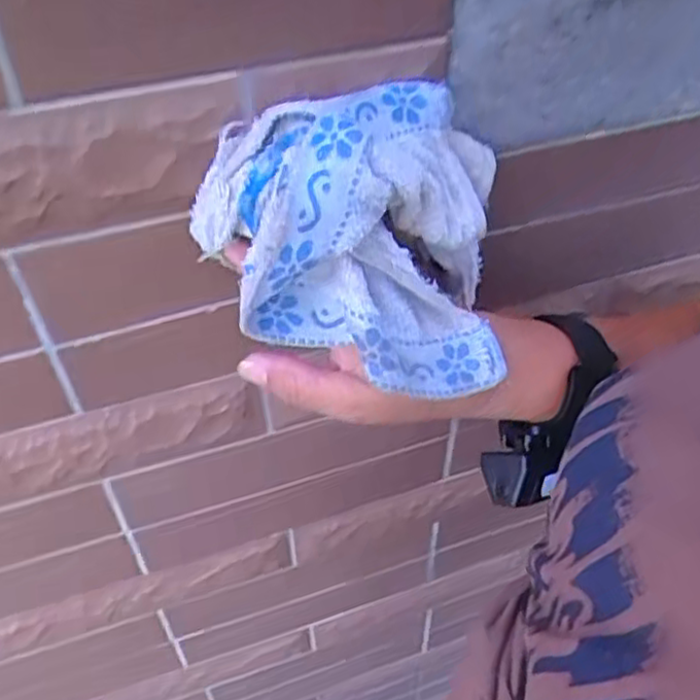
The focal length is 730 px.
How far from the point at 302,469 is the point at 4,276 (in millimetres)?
251

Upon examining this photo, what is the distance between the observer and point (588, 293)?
1.590ft

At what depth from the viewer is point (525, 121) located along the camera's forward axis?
1.220 ft

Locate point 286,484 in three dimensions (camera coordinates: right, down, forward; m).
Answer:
(-0.045, 0.095, 0.520)

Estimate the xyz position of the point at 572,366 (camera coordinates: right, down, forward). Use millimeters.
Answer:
(115, 9, 377)

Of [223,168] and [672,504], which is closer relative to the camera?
[672,504]

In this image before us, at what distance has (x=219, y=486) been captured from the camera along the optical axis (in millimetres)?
494

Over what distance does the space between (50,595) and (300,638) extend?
279 mm

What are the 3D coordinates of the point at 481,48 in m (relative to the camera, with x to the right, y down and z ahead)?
(0.059, -0.136, 0.331)

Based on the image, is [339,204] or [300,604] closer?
[339,204]

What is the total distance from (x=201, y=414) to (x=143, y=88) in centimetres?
20.4

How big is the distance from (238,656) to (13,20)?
1.925 ft

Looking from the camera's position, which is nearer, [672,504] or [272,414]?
[672,504]

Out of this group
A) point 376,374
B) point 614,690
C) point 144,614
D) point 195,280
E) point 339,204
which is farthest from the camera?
point 144,614

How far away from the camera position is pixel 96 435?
421mm

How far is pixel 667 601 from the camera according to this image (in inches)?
8.88

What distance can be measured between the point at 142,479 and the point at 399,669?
1.757ft

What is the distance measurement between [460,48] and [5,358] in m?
0.26

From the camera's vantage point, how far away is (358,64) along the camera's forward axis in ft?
1.06

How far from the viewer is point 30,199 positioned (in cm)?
30.2

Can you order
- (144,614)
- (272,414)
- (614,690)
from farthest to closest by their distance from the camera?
(144,614) → (272,414) → (614,690)

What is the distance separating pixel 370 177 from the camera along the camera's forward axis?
0.29 metres

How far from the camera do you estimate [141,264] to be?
34.9 cm
